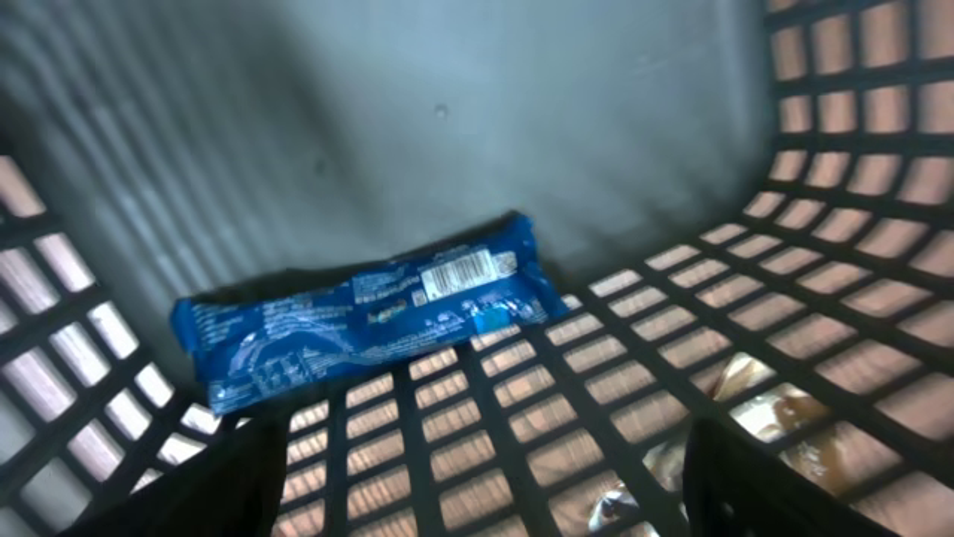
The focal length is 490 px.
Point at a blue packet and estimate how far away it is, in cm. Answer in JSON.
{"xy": [412, 306], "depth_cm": 24.3}
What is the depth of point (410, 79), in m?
0.244
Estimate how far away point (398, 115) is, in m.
0.248
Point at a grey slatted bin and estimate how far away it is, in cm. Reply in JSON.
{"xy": [474, 442], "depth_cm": 20.0}
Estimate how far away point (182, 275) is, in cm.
24.3
